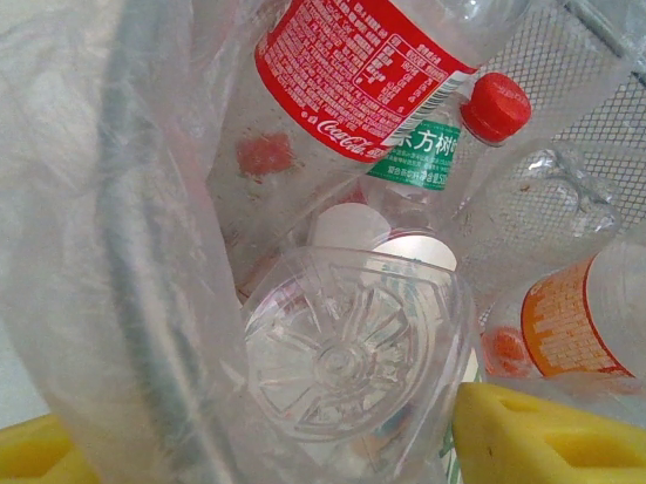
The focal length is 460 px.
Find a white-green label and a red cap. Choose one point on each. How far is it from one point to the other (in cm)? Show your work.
White-green label: at (421, 159), depth ~ 19.8 cm
Red cap: at (496, 110), depth ~ 21.2 cm
Gap in the image plane ~ 4.6 cm
Depth gap = 21.2 - 19.8 = 1.4 cm
Distance = sqrt(gap in the image plane**2 + depth gap**2) = sqrt(4.6**2 + 1.4**2) = 4.8 cm
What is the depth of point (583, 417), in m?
0.073
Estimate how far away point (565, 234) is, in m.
0.220
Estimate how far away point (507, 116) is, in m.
0.213
